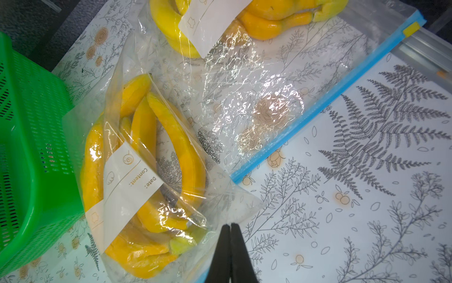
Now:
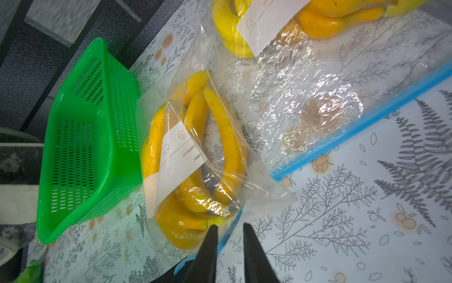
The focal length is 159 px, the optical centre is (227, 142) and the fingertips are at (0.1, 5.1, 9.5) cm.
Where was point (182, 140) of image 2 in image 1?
[129, 166]
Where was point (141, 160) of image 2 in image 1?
[80, 188]
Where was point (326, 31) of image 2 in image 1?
[268, 33]
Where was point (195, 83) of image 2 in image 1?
[134, 91]
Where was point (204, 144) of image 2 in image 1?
[160, 153]
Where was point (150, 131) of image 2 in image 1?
[87, 153]
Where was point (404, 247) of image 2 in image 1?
[343, 220]
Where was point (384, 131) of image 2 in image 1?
[321, 123]
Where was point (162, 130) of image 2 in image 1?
[102, 153]
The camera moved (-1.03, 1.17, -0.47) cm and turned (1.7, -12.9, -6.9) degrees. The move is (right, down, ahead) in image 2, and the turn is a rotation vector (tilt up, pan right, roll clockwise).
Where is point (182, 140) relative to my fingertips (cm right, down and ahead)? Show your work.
In image 1: (129, 166)
Lens distortion: small, but non-square pixels can throw off triangulation
Depth ≈ 20.9 cm
Right of the camera = (x - centre x) × depth / focal length = (182 - 227) × 20.9 / 159 = -5.9 cm
Down from the camera = (y - centre y) × depth / focal length = (140 - 142) × 20.9 / 159 = -0.3 cm
Offset = (right, down, depth) - fingertips = (-5.9, -0.3, 20.9) - (0.1, 5.1, 9.5) = (-6.0, -5.4, 11.4) cm
If I closed now, would that point be between the fingertips? no
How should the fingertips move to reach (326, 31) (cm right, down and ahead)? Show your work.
In image 1: (268, 33)
Lens distortion: small
Corrected for the turn = (268, 33) rotated by (-1.7, 12.9, 6.9) degrees = (322, 38)
Parallax in y = 38 - 31 = 7 px, too small to triangulate
Depth ≈ 20.1 cm
Right of the camera ≈ 12.5 cm
Down from the camera ≈ -13.1 cm
Offset = (right, down, depth) - fingertips = (12.5, -13.1, 20.1) - (0.1, 5.1, 9.5) = (12.4, -18.2, 10.6) cm
If I closed now, would that point be between the fingertips? no
